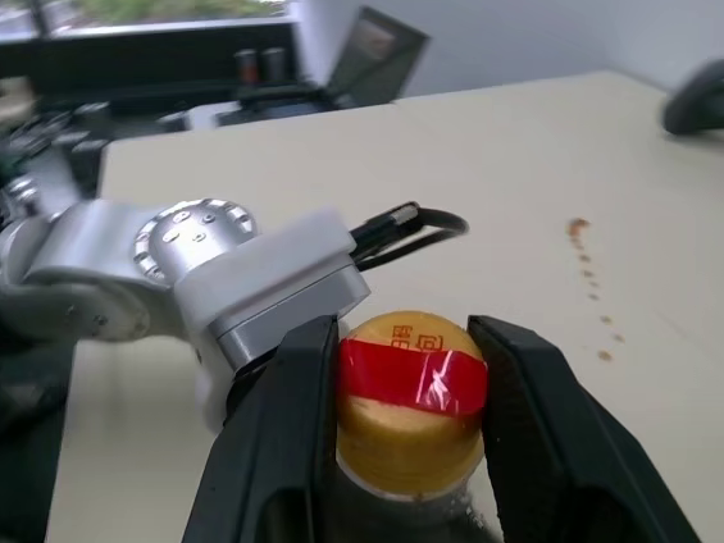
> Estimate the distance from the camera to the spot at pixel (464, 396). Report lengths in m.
0.082
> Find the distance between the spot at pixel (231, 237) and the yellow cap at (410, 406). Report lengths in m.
0.147
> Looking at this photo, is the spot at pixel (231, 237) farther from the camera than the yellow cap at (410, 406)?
Yes.
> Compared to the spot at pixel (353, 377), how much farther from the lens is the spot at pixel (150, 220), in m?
0.136
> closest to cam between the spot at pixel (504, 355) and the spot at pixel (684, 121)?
spot at pixel (504, 355)
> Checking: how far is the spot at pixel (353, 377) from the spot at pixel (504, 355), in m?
0.025
